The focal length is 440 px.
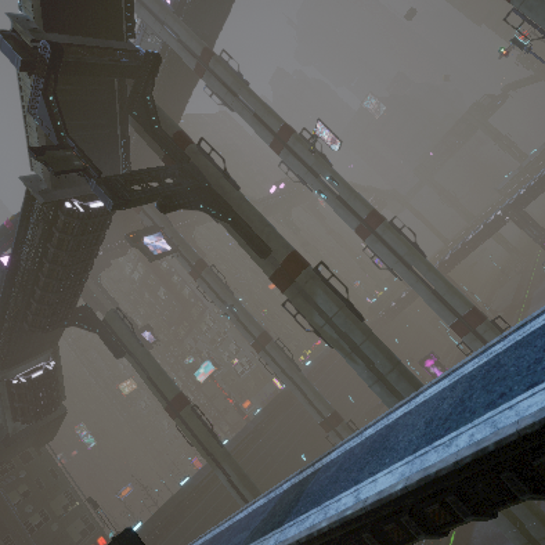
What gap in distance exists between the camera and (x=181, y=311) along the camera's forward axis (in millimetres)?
73815

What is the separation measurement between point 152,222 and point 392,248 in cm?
2365

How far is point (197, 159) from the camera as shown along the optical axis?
23.0 m

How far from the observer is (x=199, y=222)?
68.9 meters

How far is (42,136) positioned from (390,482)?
20.9m

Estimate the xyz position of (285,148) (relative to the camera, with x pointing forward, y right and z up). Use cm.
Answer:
(3213, 97, 911)

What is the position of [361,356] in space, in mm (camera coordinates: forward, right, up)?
(21487, 4314, -4010)

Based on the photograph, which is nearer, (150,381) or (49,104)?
(49,104)

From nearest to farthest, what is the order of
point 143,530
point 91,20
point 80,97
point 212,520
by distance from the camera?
point 91,20 < point 80,97 < point 143,530 < point 212,520

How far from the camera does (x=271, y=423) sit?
5064cm

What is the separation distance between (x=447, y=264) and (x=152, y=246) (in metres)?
42.5

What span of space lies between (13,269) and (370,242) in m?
22.5

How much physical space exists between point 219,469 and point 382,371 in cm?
1630

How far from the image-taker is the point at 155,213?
4231 centimetres

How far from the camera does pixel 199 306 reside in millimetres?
72632

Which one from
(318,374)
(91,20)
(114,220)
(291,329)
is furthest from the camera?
(291,329)

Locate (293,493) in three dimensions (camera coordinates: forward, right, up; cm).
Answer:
(1480, 71, -722)

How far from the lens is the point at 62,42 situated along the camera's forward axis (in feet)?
62.0

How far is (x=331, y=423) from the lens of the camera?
125ft

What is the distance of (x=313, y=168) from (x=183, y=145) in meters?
11.2

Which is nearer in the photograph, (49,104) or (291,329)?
(49,104)

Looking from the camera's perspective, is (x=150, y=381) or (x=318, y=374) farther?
(x=318, y=374)

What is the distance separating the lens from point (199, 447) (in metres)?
31.5
